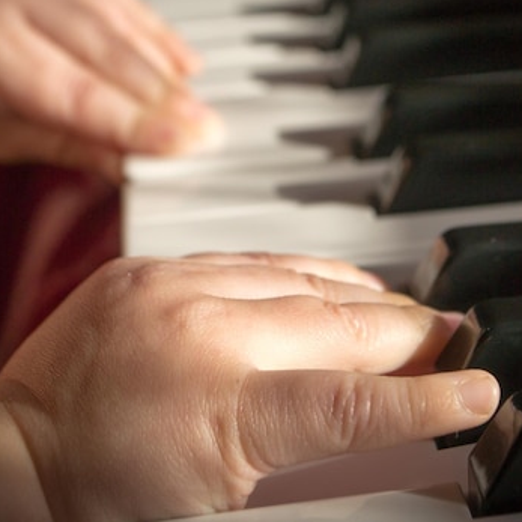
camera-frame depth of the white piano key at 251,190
13.4 in.
